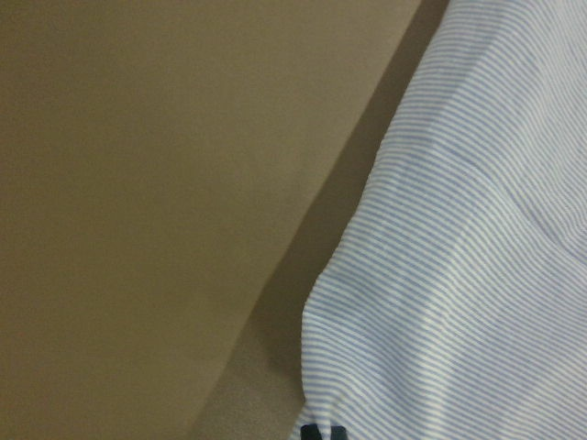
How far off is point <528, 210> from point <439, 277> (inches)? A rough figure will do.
2 in
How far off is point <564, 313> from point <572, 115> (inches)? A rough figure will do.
4 in
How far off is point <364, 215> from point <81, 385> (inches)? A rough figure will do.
5 in
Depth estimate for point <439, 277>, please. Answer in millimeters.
168 mm
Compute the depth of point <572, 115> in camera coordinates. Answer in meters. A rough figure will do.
0.19 m
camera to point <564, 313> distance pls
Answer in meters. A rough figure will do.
0.20 m
